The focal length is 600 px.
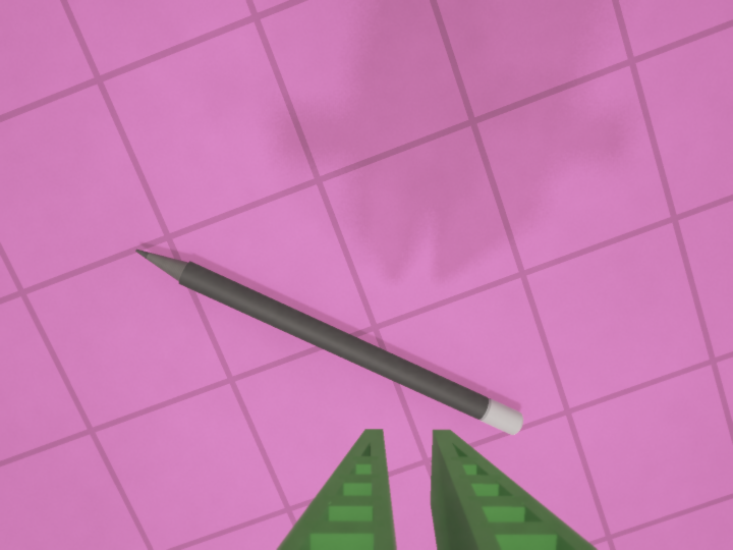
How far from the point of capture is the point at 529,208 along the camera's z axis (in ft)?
0.663

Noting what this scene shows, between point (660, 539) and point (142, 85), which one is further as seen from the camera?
point (660, 539)

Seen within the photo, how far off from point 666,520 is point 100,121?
0.805ft

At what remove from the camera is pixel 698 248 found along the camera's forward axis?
0.674 ft

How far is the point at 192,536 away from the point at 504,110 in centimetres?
18.8

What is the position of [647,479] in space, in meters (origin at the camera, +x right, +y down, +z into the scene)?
(0.104, 0.075, 0.222)

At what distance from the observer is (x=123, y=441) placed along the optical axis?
216 millimetres

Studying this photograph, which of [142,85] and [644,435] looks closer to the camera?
[142,85]

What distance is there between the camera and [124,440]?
0.708ft

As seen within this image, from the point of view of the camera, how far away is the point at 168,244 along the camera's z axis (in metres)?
0.202

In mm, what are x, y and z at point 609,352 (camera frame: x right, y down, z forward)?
(86, 27, 212)

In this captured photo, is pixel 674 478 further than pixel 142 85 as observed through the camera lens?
Yes

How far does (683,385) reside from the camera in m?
0.215

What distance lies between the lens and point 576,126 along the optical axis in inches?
7.76

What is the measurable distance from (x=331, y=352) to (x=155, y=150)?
0.290 feet

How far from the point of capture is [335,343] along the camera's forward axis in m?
0.201

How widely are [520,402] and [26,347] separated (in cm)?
17.4
